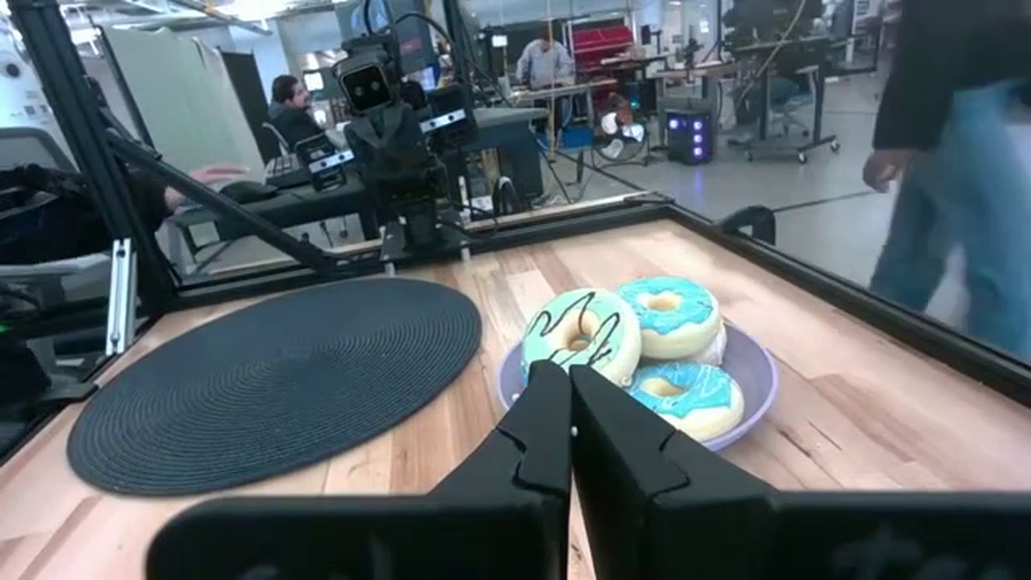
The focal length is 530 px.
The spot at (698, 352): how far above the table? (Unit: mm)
35 millimeters
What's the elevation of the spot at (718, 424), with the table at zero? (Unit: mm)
36 millimeters
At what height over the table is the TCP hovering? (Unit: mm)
175 millimeters
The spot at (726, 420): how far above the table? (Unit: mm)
36 millimeters
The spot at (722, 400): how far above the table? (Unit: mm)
43 millimeters
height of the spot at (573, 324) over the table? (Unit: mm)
70 millimeters
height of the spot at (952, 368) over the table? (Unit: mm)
0 millimeters
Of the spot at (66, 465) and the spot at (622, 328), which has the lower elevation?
the spot at (66, 465)
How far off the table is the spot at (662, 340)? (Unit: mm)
53 millimeters
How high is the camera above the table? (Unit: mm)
238 millimeters
